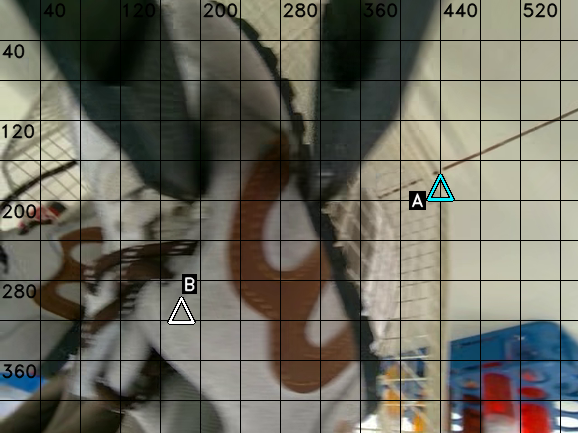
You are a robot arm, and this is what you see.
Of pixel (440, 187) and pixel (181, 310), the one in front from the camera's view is pixel (181, 310).
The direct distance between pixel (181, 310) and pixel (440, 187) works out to twenty-five centimetres.
